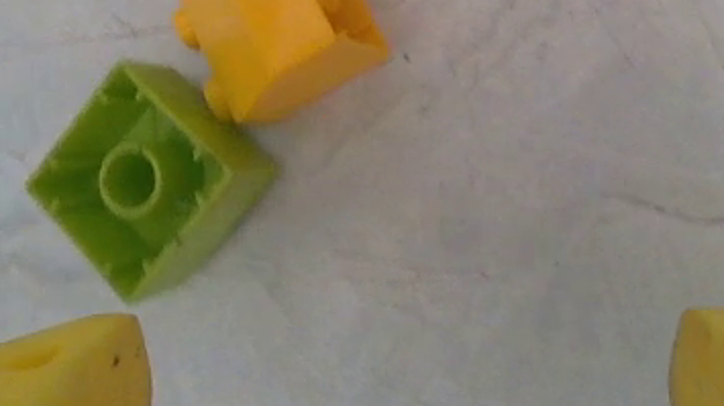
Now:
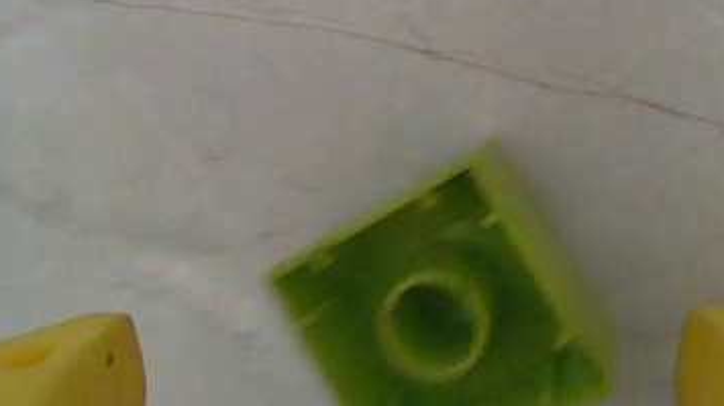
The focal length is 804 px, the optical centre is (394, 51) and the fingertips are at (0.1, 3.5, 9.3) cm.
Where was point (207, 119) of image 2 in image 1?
[13, 130]
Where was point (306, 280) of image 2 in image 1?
[52, 182]
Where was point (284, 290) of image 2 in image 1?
[37, 191]
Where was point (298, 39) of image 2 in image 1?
[56, 56]
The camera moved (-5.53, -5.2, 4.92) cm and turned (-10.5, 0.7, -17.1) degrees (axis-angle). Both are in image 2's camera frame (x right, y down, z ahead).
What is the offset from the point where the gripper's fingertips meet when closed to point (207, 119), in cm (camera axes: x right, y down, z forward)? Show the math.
Match in image 1: (13, 130)
Lens distortion: small
Without the rotation = (13, 130) rotated by (10.5, -0.7, 17.1) degrees = (12, -135)
Disparity in y = -135 - 119 = -254 px
Pixels from centre = -135 - 51 = -186 px
Depth = (focal length * move down - pixels from centre * move ahead) / disparity = (804 * (-5.2) - (-186) * 4.92) / (-254) = (-4180.8 - (-915.12)) / (-254) = -3265.68 / (-254) = 12.9 cm
Right of the camera = (x - centre x) * depth / focal length = (207 - 394) * 12.9 / 804 = -3.0 cm
Down from the camera = (y - centre y) * depth / focal length = (119 - 51) * 12.9 / 804 = 1.1 cm
Offset = (right, down, depth) - fingertips = (-3.0, 1.1, 12.9) - (0.1, 3.5, 9.3) = (-3.1, -2.4, 3.6) cm
Between the fingers? no
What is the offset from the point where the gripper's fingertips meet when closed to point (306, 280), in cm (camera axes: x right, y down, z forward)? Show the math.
Match in image 1: (52, 182)
Lens distortion: small
Without the rotation = (52, 182) rotated by (10.5, -0.7, 17.1) degrees = (39, -72)
Disparity in y = -72 - 280 = -352 px
Pixels from centre = -72 - 51 = -123 px
Depth = (focal length * move down - pixels from centre * move ahead) / disparity = (804 * (-5.2) - (-123) * 4.92) / (-352) = (-4180.8 - (-605.16)) / (-352) = -3575.64 / (-352) = 10.2 cm
Right of the camera = (x - centre x) * depth / focal length = (306 - 394) * 10.2 / 804 = -1.1 cm
Down from the camera = (y - centre y) * depth / focal length = (280 - 51) * 10.2 / 804 = 2.9 cm
Offset = (right, down, depth) - fingertips = (-1.1, 2.9, 10.2) - (0.1, 3.5, 9.3) = (-1.2, -0.6, 0.9) cm
Between the fingers? maybe
